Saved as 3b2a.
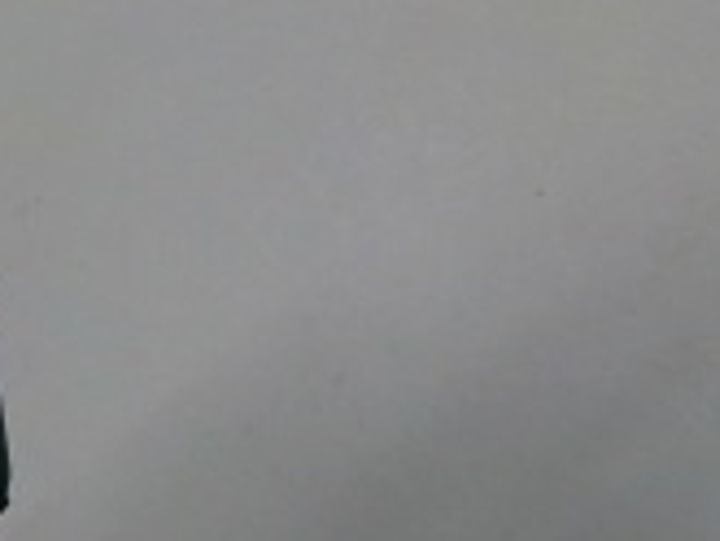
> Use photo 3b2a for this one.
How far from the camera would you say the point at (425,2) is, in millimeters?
Roughly 203 millimetres from the viewpoint.
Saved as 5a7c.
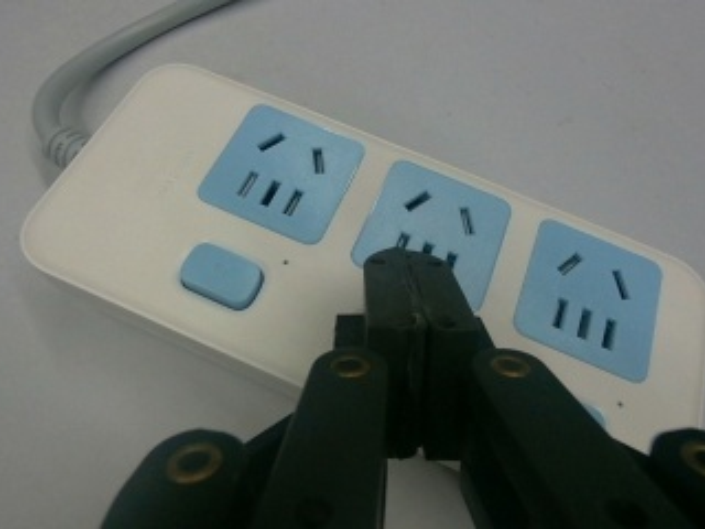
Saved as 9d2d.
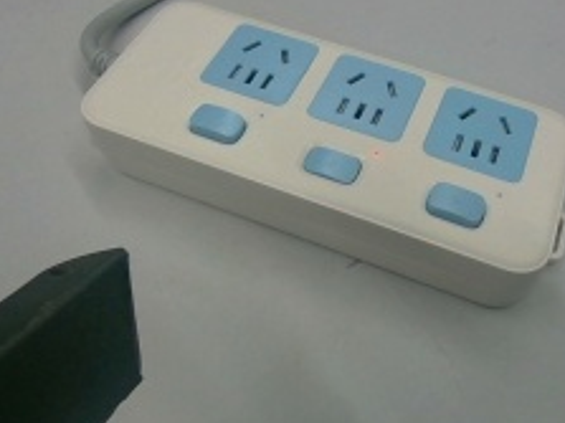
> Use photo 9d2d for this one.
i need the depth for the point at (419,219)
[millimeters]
It's about 167 millimetres away.
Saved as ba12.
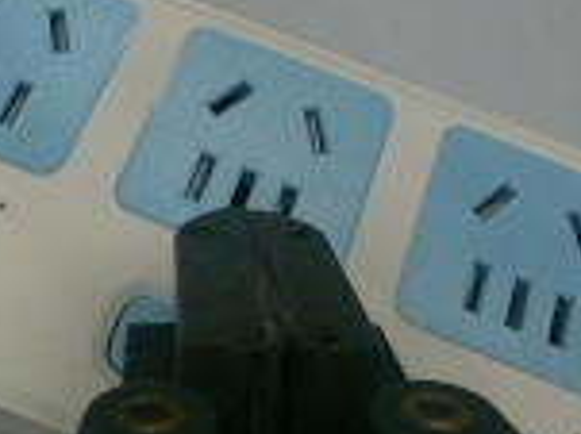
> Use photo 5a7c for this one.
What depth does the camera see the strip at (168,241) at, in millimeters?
Estimated at 115 millimetres.
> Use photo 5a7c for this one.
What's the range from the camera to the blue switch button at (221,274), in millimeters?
Maybe 111 millimetres.
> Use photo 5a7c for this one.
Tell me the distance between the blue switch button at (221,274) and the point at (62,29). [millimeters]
About 134 millimetres, straight-line.
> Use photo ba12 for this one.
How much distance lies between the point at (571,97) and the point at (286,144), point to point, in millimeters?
About 79 millimetres, straight-line.
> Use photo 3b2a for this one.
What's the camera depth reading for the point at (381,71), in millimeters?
Looks like 196 millimetres.
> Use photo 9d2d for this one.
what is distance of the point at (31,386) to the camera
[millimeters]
Roughly 70 millimetres from the viewpoint.
